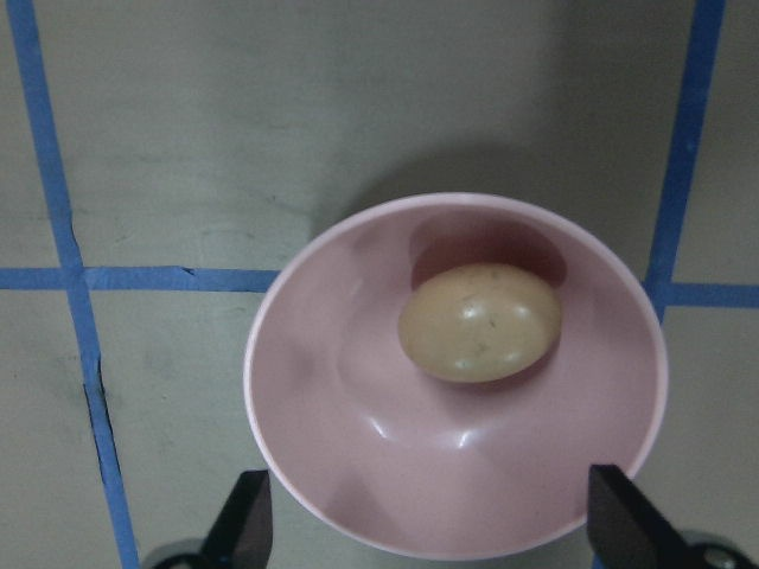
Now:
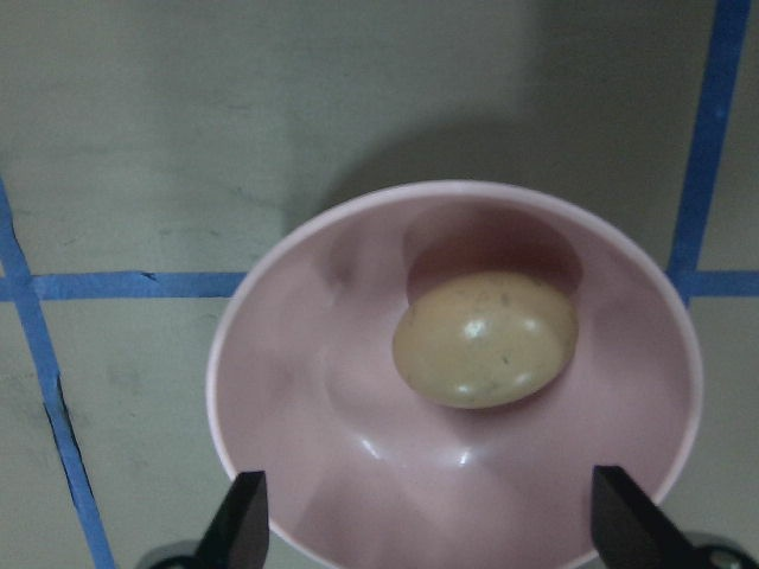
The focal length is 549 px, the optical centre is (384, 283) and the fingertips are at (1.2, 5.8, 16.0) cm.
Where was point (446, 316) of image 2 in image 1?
[446, 298]
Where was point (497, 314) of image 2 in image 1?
[490, 298]
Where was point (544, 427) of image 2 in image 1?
[532, 406]
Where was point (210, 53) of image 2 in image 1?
[256, 81]
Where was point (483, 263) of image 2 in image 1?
[479, 260]
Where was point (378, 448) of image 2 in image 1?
[386, 429]
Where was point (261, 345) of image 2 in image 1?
[289, 333]
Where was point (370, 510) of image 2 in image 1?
[380, 488]
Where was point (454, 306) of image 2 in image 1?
[453, 290]
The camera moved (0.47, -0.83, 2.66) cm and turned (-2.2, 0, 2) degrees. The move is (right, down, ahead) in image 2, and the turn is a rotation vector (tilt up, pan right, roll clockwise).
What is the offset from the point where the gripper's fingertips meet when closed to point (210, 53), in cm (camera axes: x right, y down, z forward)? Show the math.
In image 1: (256, 81)
Lens distortion: small
With the camera's turn undone = (256, 81) rotated by (2.2, 0, -2) degrees = (247, 61)
Shift in x = 247 - 210 = 37 px
Pixels from centre = 247 - 384 = -137 px
Depth = (focal length × move right - pixels from centre × move ahead) / shift = (549 × 0.47 - (-137) × 2.66) / 37 = (258.03 - (-364.42)) / 37 = 622.45 / 37 = 16.8 cm
Right of the camera = (x - centre x) × depth / focal length = (210 - 384) × 16.8 / 549 = -5.3 cm
Down from the camera = (y - centre y) × depth / focal length = (53 - 283) × 16.8 / 549 = -7.0 cm
Offset = (right, down, depth) - fingertips = (-5.3, -7.0, 16.8) - (1.2, 5.8, 16.0) = (-6.5, -12.8, 0.8) cm
Between the fingers? no
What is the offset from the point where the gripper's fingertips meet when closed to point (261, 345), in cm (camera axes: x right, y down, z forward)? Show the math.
In image 1: (289, 333)
Lens distortion: small
With the camera's turn undone = (289, 333) rotated by (2.2, 0, -2) degrees = (291, 315)
Shift in x = 291 - 261 = 30 px
Pixels from centre = 291 - 384 = -93 px
Depth = (focal length × move right - pixels from centre × move ahead) / shift = (549 × 0.47 - (-93) × 2.66) / 30 = (258.03 - (-247.38)) / 30 = 505.41 / 30 = 16.8 cm
Right of the camera = (x - centre x) × depth / focal length = (261 - 384) × 16.8 / 549 = -3.8 cm
Down from the camera = (y - centre y) × depth / focal length = (345 - 283) × 16.8 / 549 = 1.9 cm
Offset = (right, down, depth) - fingertips = (-3.8, 1.9, 16.8) - (1.2, 5.8, 16.0) = (-5.0, -3.9, 0.8) cm
Between the fingers? no
